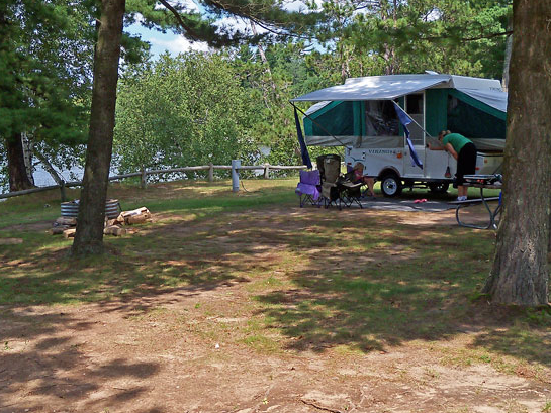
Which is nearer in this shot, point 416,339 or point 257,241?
point 416,339

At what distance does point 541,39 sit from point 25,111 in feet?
39.6

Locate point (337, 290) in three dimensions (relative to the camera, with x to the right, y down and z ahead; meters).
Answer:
(0.63, 0.86, 7.69)

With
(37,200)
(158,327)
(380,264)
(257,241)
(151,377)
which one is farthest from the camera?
(37,200)

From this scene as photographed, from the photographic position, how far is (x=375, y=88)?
1502cm

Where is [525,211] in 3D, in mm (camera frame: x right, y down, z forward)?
(2133, 42, 6372)

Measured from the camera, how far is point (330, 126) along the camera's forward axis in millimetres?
16278

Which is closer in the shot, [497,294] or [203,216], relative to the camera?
[497,294]

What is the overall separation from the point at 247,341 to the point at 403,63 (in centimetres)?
2027

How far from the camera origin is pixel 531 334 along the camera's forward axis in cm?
600

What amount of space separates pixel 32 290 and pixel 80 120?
9752mm

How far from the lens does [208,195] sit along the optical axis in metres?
17.4

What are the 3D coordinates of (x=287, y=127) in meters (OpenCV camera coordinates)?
(0.44, -2.89, 27.17)

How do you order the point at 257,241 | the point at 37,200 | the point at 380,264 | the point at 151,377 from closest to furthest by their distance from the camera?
the point at 151,377 → the point at 380,264 → the point at 257,241 → the point at 37,200

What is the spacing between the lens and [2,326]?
6.58m

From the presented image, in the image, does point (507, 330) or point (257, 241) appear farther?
point (257, 241)

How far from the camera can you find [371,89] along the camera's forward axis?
49.1 feet

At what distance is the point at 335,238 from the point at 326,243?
409 millimetres

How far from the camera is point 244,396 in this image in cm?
488

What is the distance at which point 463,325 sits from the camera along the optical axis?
632 cm

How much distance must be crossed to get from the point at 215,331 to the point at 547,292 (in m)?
2.90

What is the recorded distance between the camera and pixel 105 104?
29.9 ft

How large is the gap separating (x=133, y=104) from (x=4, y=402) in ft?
79.7
